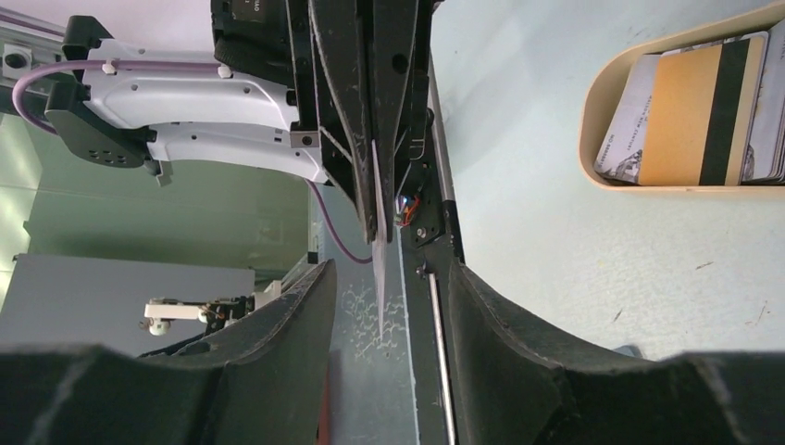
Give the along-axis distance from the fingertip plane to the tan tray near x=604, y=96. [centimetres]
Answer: 18.2 cm.
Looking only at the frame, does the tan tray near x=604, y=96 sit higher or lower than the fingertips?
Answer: Higher.
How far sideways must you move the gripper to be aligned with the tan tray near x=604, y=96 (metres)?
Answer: Right: 0.160 m.
